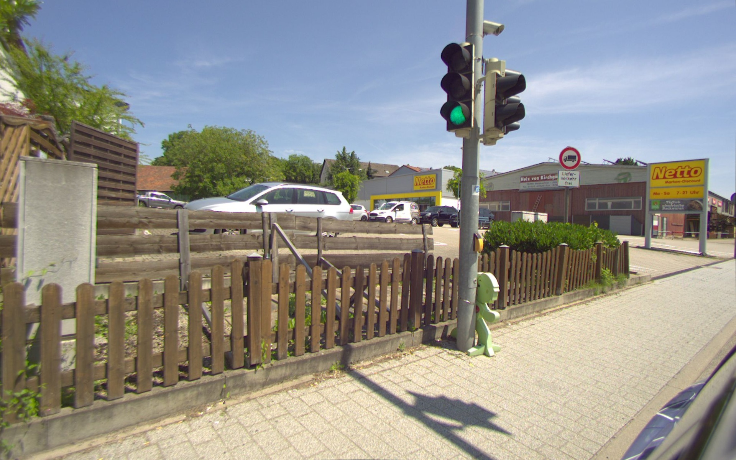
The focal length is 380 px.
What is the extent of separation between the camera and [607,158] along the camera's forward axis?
39.6 metres

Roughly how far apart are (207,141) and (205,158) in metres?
3.78

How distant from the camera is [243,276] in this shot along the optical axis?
16.0 feet

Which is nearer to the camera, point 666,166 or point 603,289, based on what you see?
point 603,289

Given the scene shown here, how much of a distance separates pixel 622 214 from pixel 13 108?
1796 inches

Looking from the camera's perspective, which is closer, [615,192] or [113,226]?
[113,226]

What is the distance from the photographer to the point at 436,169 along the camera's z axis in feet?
162

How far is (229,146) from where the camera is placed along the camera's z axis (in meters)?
65.5

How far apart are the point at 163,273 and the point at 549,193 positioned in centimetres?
4682

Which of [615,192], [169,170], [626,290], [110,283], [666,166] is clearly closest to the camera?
[110,283]

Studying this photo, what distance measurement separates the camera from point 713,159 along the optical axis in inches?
751

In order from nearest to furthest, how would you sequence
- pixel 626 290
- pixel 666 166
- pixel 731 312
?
pixel 731 312, pixel 626 290, pixel 666 166

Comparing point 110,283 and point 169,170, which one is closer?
point 110,283

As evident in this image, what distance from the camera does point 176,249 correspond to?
4.45 meters

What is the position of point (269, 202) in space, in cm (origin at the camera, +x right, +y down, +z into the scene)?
(-222, -53, 908)

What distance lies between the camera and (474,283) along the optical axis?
691cm

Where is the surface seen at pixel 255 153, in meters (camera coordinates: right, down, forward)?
(-19.82, -12.68, 69.72)

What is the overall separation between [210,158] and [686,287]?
6630 cm

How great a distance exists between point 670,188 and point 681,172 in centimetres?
89

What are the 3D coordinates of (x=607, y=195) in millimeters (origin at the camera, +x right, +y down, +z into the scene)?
(25498, -3063, 39784)

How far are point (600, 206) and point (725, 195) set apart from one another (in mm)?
38410

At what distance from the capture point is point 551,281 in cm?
706

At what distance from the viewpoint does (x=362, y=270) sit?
6.14 metres
